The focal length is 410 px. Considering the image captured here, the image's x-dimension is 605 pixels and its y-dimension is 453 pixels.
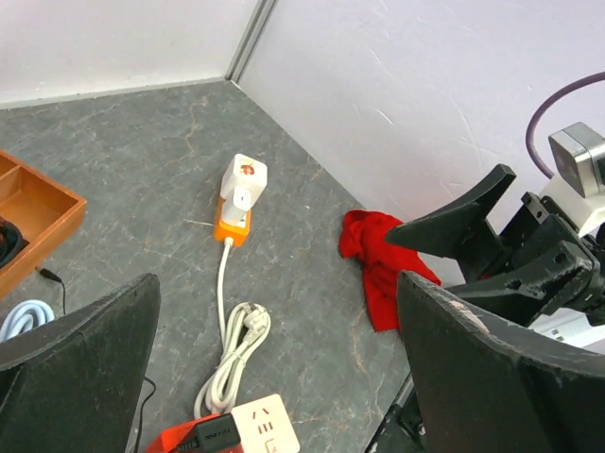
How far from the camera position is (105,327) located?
100mm

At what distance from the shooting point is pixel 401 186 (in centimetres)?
88.6

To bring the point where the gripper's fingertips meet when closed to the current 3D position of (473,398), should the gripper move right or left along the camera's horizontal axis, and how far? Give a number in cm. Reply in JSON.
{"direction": "right", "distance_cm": 4.7}

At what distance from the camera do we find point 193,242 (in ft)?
1.984

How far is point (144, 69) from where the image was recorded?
77.5 cm

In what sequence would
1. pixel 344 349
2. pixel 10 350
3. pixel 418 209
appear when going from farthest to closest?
pixel 418 209 > pixel 344 349 > pixel 10 350

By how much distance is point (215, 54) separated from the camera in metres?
0.904

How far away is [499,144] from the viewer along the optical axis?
0.759m

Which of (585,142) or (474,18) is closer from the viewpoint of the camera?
(585,142)

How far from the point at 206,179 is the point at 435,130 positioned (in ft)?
1.477

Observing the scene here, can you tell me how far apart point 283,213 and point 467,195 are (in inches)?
16.68

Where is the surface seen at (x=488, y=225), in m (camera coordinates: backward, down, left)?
(-0.372, -0.001, -0.165)

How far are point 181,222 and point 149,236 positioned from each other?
0.191 ft

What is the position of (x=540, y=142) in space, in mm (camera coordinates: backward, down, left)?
(-724, -145, -410)

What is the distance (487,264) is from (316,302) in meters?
0.340

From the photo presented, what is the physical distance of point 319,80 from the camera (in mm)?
899

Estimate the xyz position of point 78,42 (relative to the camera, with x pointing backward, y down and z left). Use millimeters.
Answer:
(-630, -293, 357)

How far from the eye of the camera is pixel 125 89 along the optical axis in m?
0.752

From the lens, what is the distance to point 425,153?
83.5cm

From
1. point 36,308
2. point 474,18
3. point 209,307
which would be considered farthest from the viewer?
point 474,18

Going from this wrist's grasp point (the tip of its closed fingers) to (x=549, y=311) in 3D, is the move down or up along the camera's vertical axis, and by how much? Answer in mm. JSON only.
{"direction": "down", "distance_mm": 39}

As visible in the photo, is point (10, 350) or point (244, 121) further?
point (244, 121)

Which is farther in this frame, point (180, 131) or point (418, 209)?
point (418, 209)

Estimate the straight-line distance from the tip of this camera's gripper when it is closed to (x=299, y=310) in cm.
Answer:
48.9

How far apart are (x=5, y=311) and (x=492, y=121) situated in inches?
31.10

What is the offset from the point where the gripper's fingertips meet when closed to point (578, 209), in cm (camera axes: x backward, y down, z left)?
(-14.9, -3.1, -20.5)

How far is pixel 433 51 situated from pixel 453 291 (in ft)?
1.973
